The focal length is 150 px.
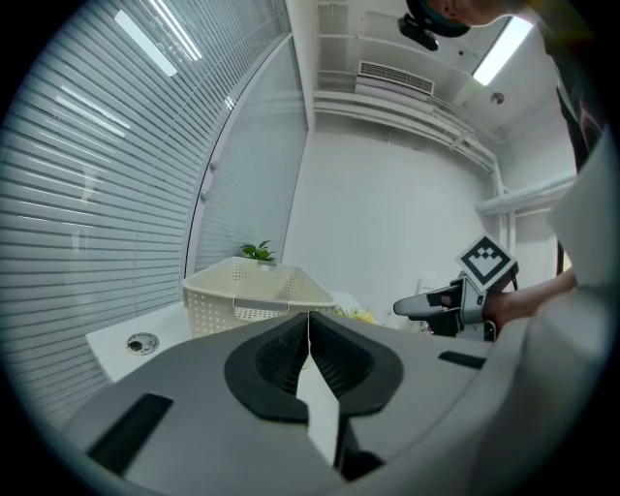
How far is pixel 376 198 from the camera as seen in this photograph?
1.616 metres

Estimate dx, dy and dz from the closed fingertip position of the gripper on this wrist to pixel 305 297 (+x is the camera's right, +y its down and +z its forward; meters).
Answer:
(-0.017, 0.093, 0.274)

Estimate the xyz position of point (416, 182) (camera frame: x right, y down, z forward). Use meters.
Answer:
(1.418, -0.821, 1.601)

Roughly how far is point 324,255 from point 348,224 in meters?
0.445

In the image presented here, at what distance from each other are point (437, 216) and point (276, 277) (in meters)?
2.147

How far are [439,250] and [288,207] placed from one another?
76.49 inches

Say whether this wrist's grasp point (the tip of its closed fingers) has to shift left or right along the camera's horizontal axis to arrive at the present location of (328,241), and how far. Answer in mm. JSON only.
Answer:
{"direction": "right", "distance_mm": 211}

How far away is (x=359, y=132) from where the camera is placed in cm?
169.9

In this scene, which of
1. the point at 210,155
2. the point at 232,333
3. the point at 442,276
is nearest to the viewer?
the point at 232,333

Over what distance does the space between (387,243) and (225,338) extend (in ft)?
5.890

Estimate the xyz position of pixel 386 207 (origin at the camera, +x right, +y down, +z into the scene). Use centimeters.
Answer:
(91.9, -43.8, 160.4)

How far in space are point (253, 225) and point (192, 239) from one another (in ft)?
1.380

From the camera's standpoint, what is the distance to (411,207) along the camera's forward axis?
1.586 metres

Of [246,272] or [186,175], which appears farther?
[246,272]

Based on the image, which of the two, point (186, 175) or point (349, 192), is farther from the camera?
point (349, 192)

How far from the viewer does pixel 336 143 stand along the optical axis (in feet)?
5.545

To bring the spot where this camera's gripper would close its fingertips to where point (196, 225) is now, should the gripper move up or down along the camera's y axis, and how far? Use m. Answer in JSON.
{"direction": "up", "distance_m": 0.112}

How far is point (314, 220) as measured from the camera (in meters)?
1.615

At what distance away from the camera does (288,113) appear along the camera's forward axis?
33.99 inches

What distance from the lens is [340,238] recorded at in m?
1.603

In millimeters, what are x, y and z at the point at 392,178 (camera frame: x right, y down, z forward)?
(1066, -837, 1623)

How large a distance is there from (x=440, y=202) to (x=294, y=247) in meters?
2.038

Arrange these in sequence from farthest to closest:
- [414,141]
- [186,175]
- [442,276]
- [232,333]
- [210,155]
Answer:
[414,141]
[442,276]
[210,155]
[186,175]
[232,333]

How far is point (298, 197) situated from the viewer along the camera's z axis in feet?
4.938

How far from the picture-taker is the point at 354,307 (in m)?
0.596

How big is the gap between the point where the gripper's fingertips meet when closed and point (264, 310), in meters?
0.110

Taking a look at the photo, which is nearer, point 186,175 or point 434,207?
point 186,175
